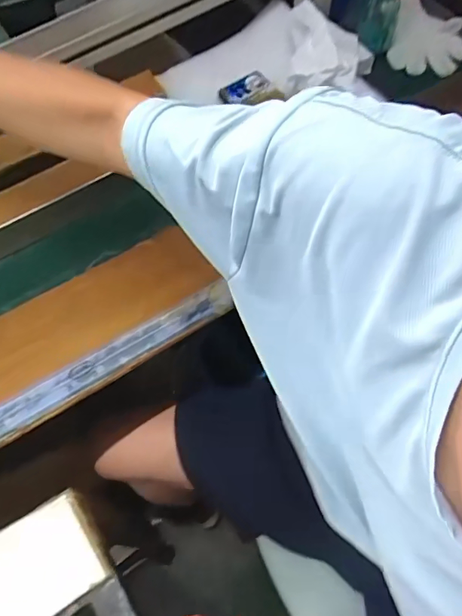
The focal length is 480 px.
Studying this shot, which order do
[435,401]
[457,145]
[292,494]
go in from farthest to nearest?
[292,494], [435,401], [457,145]

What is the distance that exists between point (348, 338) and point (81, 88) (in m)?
0.302

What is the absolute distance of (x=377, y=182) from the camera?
0.775ft

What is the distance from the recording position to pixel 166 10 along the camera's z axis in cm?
56.3

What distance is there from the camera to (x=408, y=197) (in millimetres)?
229

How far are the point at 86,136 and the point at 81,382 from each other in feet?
0.830

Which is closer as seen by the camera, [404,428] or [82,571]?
[404,428]

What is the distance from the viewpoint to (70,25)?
0.545 m

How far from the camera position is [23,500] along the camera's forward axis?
82.6cm

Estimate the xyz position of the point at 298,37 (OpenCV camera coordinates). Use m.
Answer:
(0.090, -0.359, 0.630)

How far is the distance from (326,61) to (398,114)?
411 millimetres

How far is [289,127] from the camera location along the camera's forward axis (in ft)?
0.878

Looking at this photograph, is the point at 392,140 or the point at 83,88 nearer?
the point at 392,140

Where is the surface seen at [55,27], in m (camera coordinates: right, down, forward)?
(-0.202, -0.323, 0.547)

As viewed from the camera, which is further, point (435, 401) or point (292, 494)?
point (292, 494)

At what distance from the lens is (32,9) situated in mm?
720

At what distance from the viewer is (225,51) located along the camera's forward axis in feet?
2.272

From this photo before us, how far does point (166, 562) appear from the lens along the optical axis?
107.0 centimetres

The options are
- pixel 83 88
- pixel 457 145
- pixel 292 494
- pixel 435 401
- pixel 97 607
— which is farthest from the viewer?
pixel 292 494

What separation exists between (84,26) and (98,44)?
1.27 inches

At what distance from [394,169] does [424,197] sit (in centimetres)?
2.1

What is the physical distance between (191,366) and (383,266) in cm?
65.5

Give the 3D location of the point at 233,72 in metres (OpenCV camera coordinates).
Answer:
(0.004, -0.365, 0.737)
